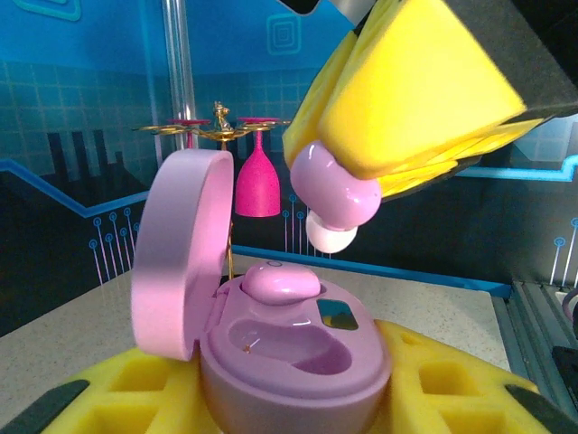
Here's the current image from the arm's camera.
**Where would the seated earbud be in the camera's coordinate system (x forward, y right, z up)? Give x, y, z in mm.**
85, -2, -16

